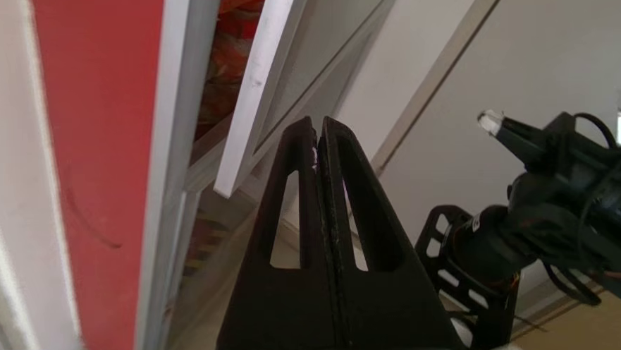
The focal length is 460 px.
| sensor-to-spot at pixel (x=441, y=145) distance | 117 centimetres |
| lens-to-spot at pixel (x=70, y=128) distance | 47 centimetres |
| closer one (the spot at pixel (x=228, y=169), the spot at pixel (x=53, y=274)) | the spot at pixel (x=228, y=169) |
| the spot at pixel (x=125, y=18) observed depth | 34 centimetres |
| the spot at pixel (x=501, y=10) distance to camera | 91 centimetres |
| 3D distance between the spot at pixel (x=53, y=274) and the spot at pixel (x=441, y=145) | 90 centimetres |
| distance from camera to the spot at pixel (x=475, y=80) | 102 centimetres |
